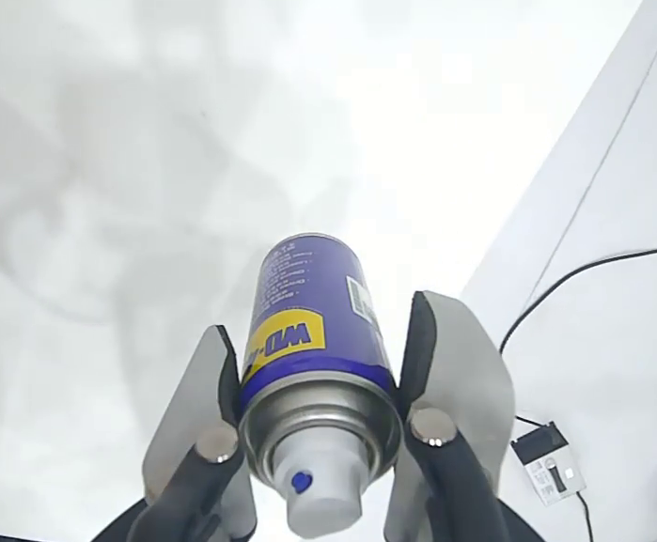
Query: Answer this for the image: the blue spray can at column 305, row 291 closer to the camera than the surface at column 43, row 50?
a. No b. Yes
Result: b. Yes
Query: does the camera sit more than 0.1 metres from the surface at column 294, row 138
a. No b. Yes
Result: b. Yes
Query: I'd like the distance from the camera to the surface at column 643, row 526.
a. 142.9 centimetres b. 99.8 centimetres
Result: a. 142.9 centimetres
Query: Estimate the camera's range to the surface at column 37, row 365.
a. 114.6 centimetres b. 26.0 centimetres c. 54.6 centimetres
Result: b. 26.0 centimetres
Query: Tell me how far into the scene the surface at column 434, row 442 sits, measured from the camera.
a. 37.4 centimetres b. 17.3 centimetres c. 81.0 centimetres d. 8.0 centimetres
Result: d. 8.0 centimetres
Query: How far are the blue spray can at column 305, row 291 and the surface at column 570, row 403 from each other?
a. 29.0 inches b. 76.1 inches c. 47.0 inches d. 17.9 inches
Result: c. 47.0 inches
